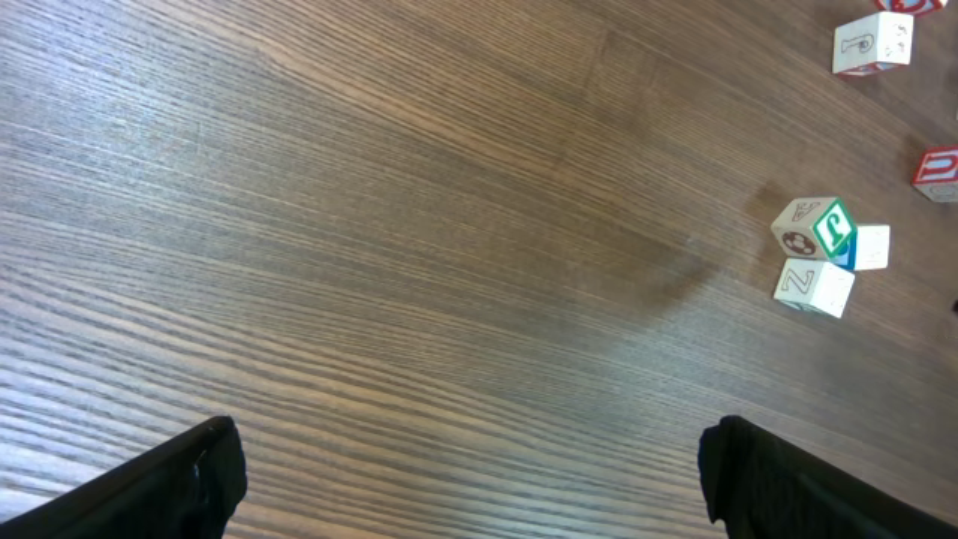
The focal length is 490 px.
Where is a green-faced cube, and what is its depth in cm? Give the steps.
Pixel: (813, 229)
Endpoints: (813, 198), (813, 258)
Size in pixels = 258 - 198 = 60 px
Actual size ≈ 3.9 cm
Depth = focal length · actual size / size in pixels = 490 · 3.9 / 60 = 31.9 cm
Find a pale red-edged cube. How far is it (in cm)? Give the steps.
Pixel: (936, 174)
Endpoints: (934, 148), (934, 201)
Size in pixels = 201 - 148 = 53 px
Actual size ≈ 4.0 cm
Depth = focal length · actual size / size in pixels = 490 · 4.0 / 53 = 37.0 cm
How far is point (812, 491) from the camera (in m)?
0.07
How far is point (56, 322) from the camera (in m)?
0.21
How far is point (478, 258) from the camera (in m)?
0.27
